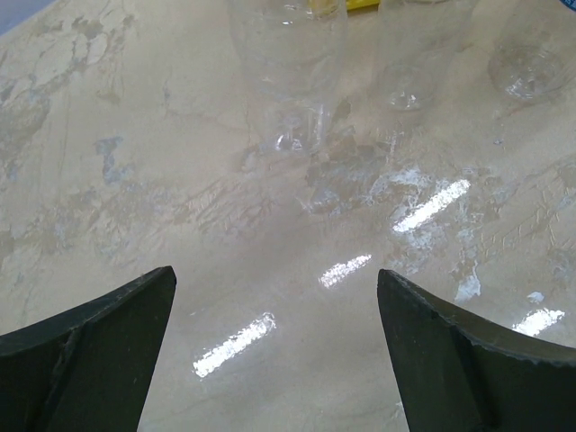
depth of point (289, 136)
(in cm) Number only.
33.5
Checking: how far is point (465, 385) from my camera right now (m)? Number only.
0.074
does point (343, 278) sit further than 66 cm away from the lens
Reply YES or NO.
NO
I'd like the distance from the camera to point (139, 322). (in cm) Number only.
11.5
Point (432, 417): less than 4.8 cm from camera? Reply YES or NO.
NO
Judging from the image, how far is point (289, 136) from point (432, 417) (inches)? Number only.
11.0
